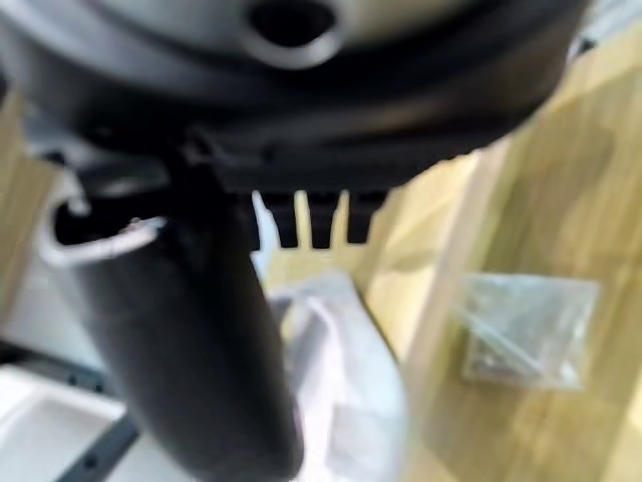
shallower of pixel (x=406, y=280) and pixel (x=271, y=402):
Pixel (x=271, y=402).
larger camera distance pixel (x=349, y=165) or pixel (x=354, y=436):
Pixel (x=354, y=436).
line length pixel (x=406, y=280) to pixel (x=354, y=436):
3 inches.
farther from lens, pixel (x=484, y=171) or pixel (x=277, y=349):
Pixel (x=484, y=171).
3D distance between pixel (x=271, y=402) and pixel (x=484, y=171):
6 inches.
